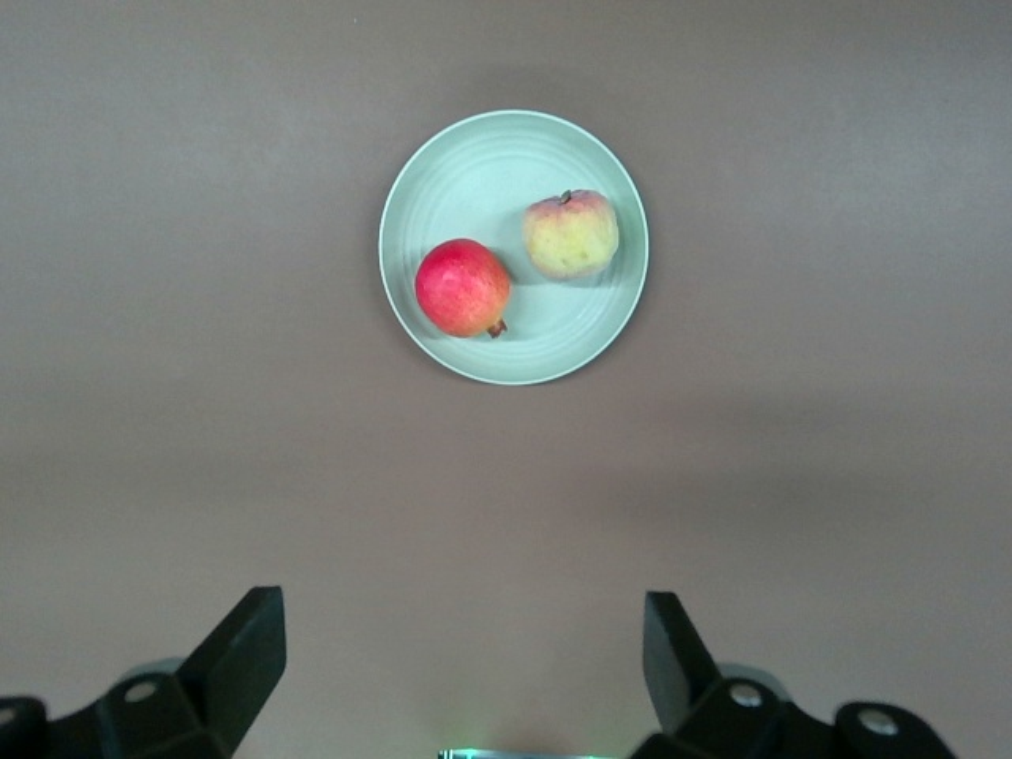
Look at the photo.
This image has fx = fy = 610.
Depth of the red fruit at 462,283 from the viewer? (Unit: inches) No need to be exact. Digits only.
19
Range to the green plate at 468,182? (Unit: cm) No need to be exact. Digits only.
52
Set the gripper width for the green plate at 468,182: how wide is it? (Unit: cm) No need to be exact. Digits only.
23
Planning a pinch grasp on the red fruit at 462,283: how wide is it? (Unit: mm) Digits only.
75
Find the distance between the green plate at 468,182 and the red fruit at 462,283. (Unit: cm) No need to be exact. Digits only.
11
